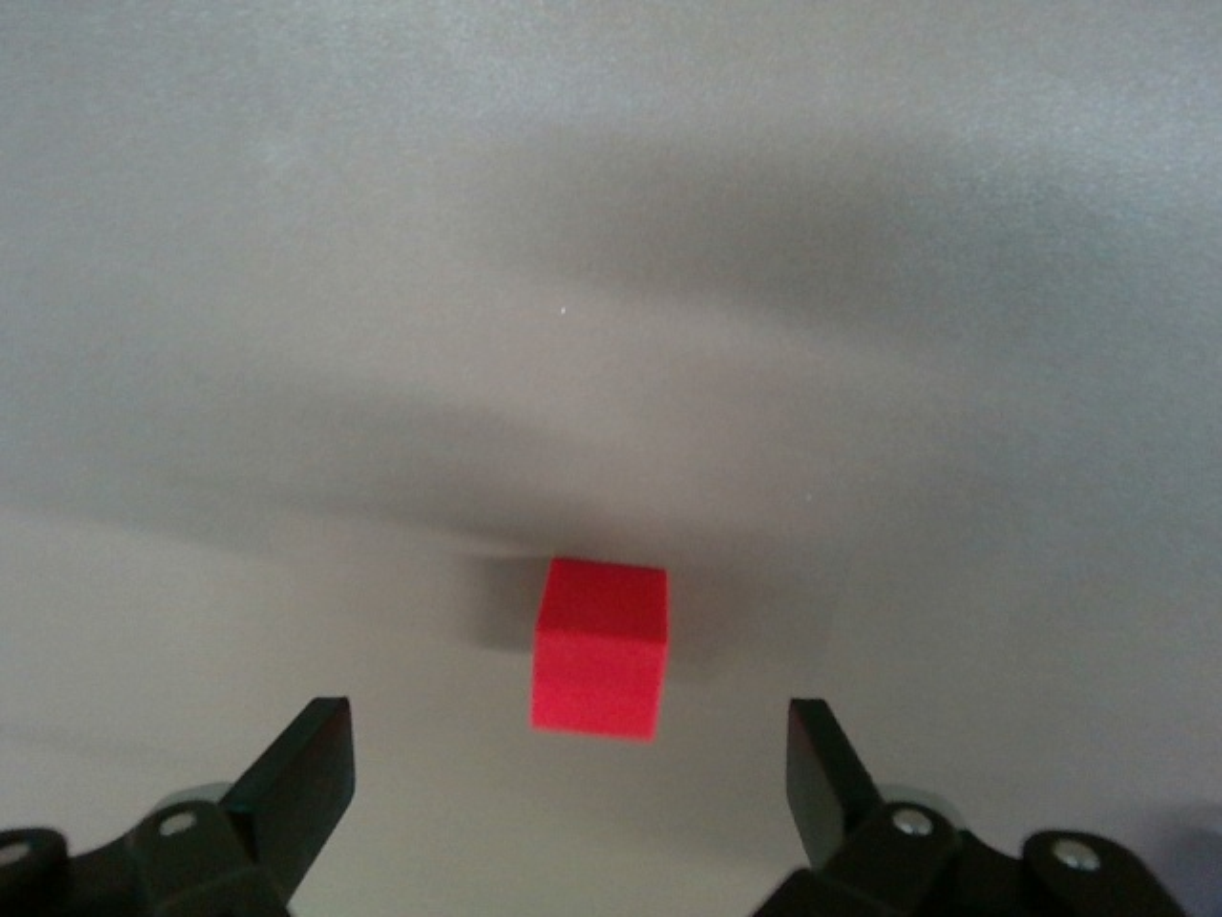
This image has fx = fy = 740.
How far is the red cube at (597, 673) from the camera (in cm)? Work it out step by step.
Actual size ≈ 4.6 cm
Opposite edges: (591, 734), (610, 563)
Size in pixels = √((610 - 591)² + (734 - 563)²) = 172 px
Distance = focal length × actual size / size in pixels = 740 × 4.6 / 172 = 19.8 cm
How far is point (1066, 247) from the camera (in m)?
0.170
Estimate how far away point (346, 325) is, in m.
0.191
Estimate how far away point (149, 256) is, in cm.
18.5
